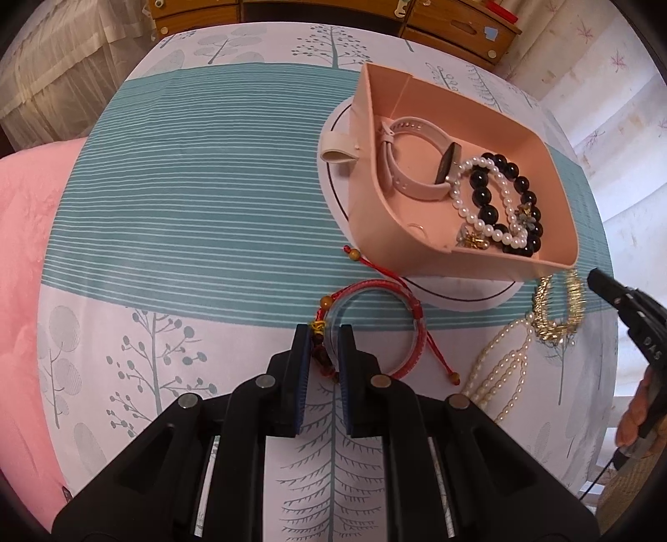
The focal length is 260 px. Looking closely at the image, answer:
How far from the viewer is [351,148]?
13.1 centimetres

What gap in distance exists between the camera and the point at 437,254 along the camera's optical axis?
0.11 m

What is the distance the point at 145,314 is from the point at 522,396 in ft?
0.88

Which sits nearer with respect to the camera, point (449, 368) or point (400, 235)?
point (400, 235)

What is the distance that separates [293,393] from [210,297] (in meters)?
0.08

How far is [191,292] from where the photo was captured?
12.8 cm

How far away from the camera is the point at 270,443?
11.1cm

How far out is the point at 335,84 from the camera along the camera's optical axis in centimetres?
18.8

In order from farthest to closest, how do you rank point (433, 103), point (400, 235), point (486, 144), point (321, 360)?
point (486, 144)
point (433, 103)
point (321, 360)
point (400, 235)

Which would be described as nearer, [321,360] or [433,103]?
[321,360]

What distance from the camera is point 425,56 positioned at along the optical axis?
0.761 ft

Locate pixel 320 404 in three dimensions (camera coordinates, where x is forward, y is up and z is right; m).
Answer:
(0.121, -0.076, -0.003)

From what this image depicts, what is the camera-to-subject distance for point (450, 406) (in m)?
0.06

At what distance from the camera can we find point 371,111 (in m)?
0.12

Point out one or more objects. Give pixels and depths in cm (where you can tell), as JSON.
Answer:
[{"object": "red cord bracelet", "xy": [417, 317]}, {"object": "white pearl bracelet", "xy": [480, 217]}, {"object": "pink blanket", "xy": [21, 250]}, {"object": "pearl necklace", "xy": [500, 367]}, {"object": "pink box", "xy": [367, 137], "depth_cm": 11.5}, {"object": "patterned cloth", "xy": [209, 208], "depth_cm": 14.2}]

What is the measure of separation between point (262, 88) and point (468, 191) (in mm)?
187

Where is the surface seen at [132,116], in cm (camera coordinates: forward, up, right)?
(15.5, 13.3, -17.9)

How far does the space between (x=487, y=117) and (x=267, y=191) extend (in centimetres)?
18.2
